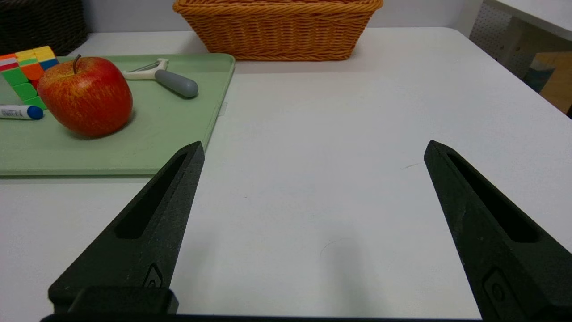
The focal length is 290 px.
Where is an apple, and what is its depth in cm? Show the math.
Pixel: (84, 95)
Edges: (55, 116), (122, 75)
Size in pixels = sqrt((122 - 55)^2 + (116 - 75)^2) = 79 px
True size: about 7.3 cm
Depth = focal length * true size / size in pixels = 290 * 7.3 / 79 = 26.8 cm
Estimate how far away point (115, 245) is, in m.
0.069
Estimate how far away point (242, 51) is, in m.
0.446
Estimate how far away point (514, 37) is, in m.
0.745
